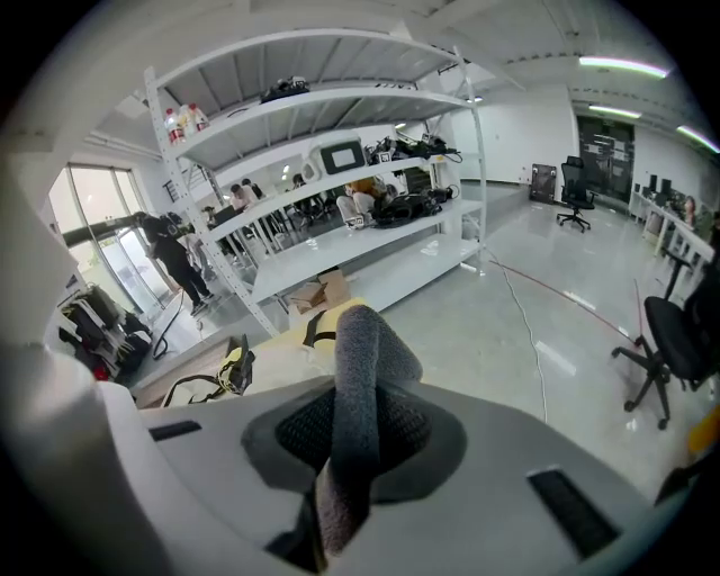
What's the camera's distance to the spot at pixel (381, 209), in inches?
About 44.5 in.
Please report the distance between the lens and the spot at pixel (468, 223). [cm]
About 182.0 cm.
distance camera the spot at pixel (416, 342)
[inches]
About 42.2 in.
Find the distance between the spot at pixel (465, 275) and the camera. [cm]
About 144.7 cm.
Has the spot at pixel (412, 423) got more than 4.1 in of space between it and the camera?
Nope.
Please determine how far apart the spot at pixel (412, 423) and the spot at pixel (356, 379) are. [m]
About 0.034 m.
